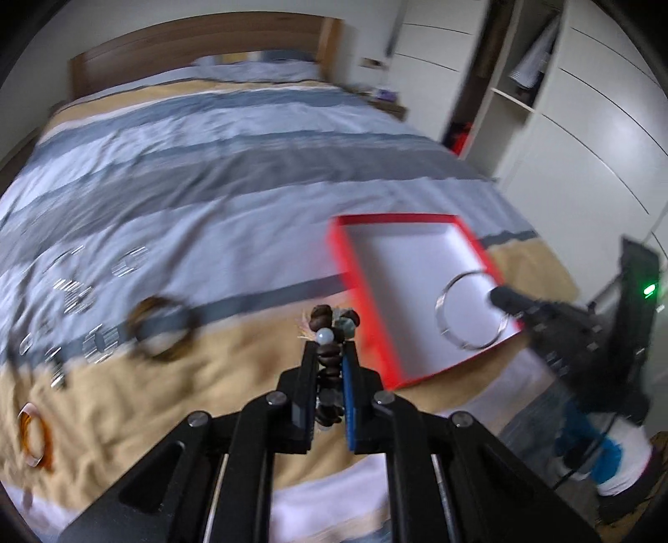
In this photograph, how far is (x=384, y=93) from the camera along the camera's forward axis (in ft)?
4.780

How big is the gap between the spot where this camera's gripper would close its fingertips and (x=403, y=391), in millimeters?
131

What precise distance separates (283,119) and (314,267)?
551 millimetres

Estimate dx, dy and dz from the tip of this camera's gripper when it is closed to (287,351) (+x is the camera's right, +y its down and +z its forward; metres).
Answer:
(-0.039, 0.029, 0.095)

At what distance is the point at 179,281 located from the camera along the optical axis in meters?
0.248

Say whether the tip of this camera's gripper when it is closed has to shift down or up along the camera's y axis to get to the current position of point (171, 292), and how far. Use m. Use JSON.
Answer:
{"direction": "up", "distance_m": 0.023}

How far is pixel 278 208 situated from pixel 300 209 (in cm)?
3.2

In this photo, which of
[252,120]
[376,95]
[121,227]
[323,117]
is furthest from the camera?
[376,95]

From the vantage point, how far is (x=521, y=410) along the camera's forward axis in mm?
215

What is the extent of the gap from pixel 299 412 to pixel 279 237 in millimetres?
267

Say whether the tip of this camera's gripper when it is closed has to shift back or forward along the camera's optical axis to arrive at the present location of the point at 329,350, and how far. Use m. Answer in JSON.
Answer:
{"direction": "back", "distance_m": 0.025}

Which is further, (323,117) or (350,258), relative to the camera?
(323,117)

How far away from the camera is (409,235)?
35.5cm

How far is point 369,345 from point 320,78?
155.5cm

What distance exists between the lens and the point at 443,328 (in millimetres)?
276

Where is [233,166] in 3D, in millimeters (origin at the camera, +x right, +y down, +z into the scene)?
(-175, -206, 404)

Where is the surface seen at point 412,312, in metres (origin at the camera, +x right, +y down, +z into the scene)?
(0.093, 0.036, 0.281)

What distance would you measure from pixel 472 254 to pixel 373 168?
25.7 cm

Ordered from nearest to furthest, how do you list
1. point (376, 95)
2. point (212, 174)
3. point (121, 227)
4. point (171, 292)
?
point (171, 292) < point (121, 227) < point (212, 174) < point (376, 95)

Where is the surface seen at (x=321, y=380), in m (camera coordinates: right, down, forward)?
(-0.004, 0.042, 0.103)

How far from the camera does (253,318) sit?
24.0 centimetres

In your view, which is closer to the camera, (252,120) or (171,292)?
(171,292)

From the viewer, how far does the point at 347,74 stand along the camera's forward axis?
145.5 centimetres

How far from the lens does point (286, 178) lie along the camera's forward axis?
39.5 centimetres

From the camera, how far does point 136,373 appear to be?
0.573 ft

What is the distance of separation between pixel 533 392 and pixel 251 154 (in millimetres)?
609

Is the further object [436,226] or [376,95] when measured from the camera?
[376,95]
